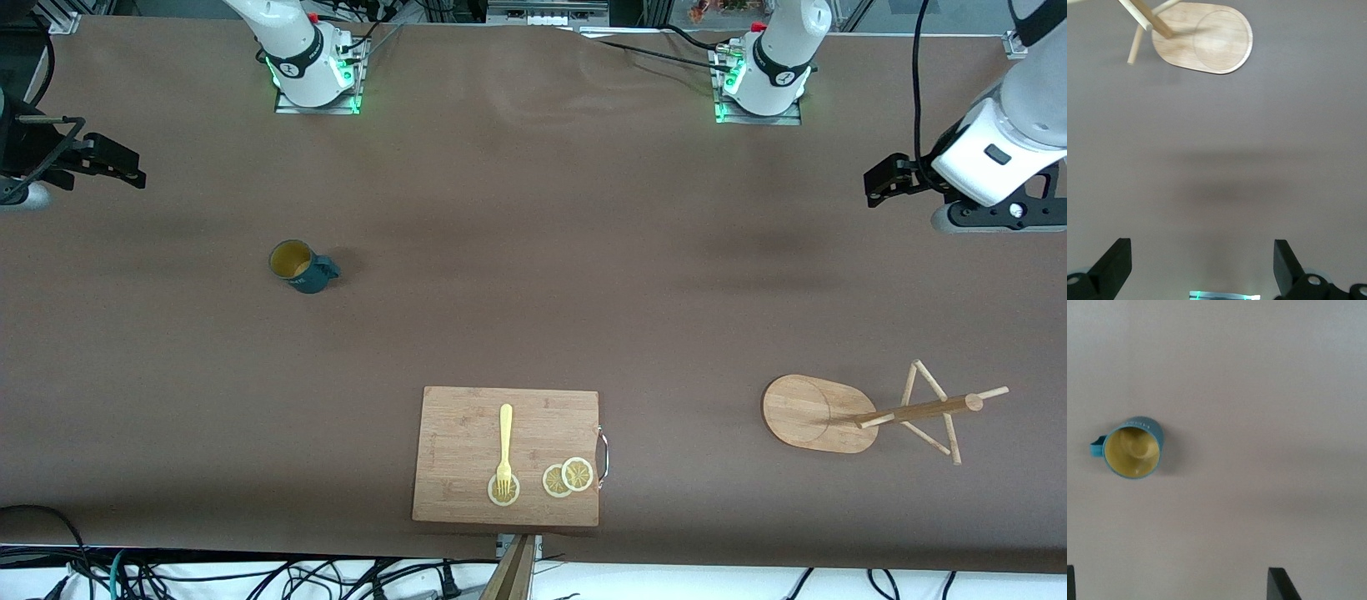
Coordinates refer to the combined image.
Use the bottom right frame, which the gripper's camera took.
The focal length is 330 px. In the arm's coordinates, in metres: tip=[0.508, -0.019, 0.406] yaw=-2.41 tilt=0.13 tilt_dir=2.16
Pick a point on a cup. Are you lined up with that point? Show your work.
Cup: pixel (1132, 447)
Going straight down, the gripper lands at: (1191, 430)
Gap right in the image ≈ -0.100 m
Gap up in the image ≈ -0.027 m
Image right, in the arm's axes = (cos(yaw), sin(yaw)) = (cos(-2.41), sin(-2.41)) = (-0.744, -0.668)
Image up, in the arm's axes = (-sin(yaw), cos(yaw)) = (0.668, -0.744)
Move = gap right × image right + gap up × image up = -0.100 × (-0.744, -0.668) + (-0.027) × (0.668, -0.744) = (0.056, 0.087) m
Target = tip + move = (0.508, -0.019) + (0.056, 0.087) = (0.564, 0.068) m
Distance to move = √(0.056² + 0.087²) = 0.103 m
Lined up (within 0.02 m)? 0.103 ≥ 0.02, so no
